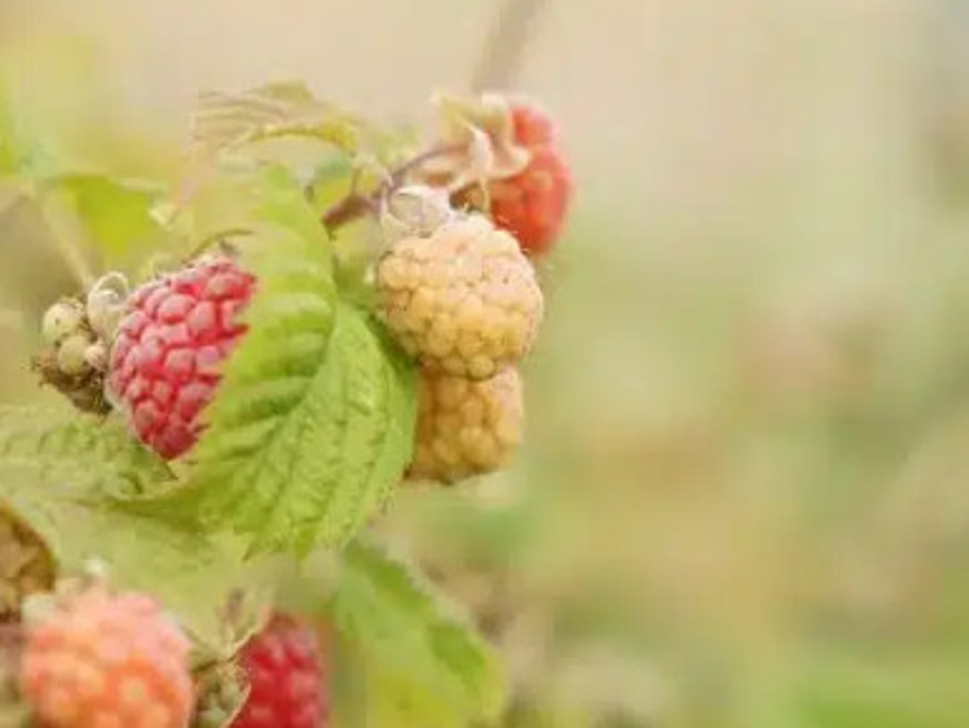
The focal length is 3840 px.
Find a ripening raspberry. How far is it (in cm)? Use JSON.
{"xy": [176, 350], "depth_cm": 37.2}
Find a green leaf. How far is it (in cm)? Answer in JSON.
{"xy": [299, 397], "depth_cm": 37.4}
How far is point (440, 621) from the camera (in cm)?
44.0
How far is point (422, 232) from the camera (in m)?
0.383
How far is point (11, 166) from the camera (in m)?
0.428
